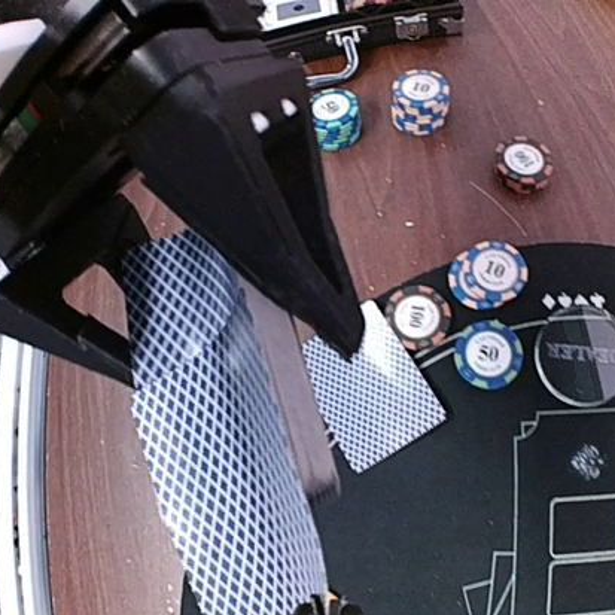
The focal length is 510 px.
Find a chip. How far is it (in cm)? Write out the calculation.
Location: (419, 311)
Opposite edges: (405, 286), (434, 345)
Span in pixels = sqrt((434 - 405)^2 + (345 - 286)^2) = 66 px
Actual span ≈ 4.0 cm
Distance from the camera = focal length * actual span / span in pixels = 510 * 4.0 / 66 = 30.9 cm
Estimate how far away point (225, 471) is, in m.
0.117
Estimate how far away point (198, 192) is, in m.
0.089
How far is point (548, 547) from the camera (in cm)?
24.7
